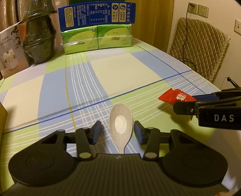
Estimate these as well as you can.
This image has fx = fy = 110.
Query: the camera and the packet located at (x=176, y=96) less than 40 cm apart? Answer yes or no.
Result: Yes
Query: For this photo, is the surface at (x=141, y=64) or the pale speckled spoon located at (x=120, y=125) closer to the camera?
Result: The pale speckled spoon located at (x=120, y=125)
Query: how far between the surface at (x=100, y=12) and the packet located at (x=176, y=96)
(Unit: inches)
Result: 14.0 in
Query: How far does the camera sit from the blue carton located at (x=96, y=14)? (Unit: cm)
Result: 30.5 cm
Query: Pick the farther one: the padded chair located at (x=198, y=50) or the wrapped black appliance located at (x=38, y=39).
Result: The padded chair
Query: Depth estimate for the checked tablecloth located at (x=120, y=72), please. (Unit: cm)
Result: 27.7 cm
